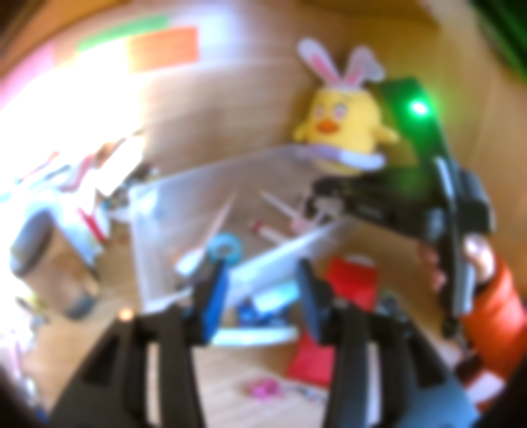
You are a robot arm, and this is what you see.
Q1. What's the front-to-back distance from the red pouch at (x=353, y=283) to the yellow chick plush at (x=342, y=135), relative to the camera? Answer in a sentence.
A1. The extra depth of the yellow chick plush at (x=342, y=135) over the red pouch at (x=353, y=283) is 4.7 inches.

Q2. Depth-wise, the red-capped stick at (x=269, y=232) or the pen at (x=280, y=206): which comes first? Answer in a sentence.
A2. Looking at the red-capped stick at (x=269, y=232) and the pen at (x=280, y=206), what sits nearer the lens is the red-capped stick.

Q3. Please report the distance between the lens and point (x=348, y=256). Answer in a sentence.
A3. From where the picture was taken, point (x=348, y=256) is about 8.6 inches away.

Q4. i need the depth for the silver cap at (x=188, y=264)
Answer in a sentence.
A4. From where the picture was taken, the silver cap at (x=188, y=264) is about 8.0 inches away.

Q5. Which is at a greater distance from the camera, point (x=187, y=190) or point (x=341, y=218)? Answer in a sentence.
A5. Out of point (x=187, y=190) and point (x=341, y=218), the one further from the camera is point (x=187, y=190).

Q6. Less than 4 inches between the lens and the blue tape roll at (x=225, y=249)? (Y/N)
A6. N

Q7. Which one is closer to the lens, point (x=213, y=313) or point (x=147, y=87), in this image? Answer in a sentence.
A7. The nearer to the camera, of point (x=213, y=313) and point (x=147, y=87), is point (x=213, y=313).

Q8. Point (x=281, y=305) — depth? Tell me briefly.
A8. Point (x=281, y=305) sits 7.2 inches from the camera.

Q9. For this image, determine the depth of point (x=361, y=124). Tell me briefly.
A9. The camera's distance to point (x=361, y=124) comes out to 11.1 inches.

